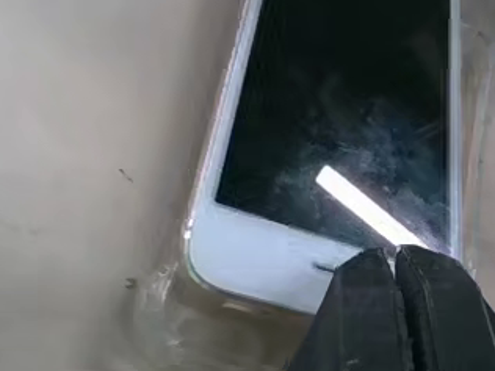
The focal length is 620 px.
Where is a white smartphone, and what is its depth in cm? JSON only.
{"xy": [332, 157], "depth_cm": 11.8}
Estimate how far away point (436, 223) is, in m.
0.122
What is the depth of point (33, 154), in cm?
11.3
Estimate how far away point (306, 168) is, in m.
0.114
